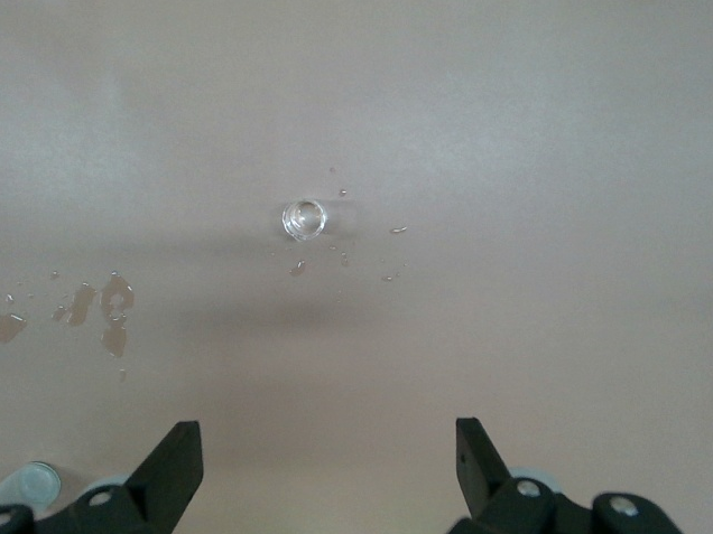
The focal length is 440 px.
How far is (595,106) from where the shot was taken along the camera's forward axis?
54.3cm

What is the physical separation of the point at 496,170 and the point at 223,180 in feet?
1.171

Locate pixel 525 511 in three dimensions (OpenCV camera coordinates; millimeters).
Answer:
(38, 55, 96)

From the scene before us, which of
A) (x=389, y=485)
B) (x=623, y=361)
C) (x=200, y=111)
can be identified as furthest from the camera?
(x=389, y=485)

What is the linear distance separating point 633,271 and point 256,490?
62.9 centimetres

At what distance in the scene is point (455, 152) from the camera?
55.8 cm

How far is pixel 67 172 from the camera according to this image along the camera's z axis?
1.901 feet

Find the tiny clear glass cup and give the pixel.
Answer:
(303,218)

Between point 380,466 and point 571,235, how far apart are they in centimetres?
42.6

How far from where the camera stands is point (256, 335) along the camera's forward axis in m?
0.611

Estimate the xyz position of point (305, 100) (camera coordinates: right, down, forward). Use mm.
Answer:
(-65, -213, 552)

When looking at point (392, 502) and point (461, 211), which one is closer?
point (461, 211)

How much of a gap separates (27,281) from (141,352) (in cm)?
18.7

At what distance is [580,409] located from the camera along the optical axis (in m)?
0.613

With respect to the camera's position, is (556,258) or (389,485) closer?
(556,258)

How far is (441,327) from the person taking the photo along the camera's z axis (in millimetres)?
600

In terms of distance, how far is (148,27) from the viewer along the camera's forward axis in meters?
0.542

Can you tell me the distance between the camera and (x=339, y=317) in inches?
23.71
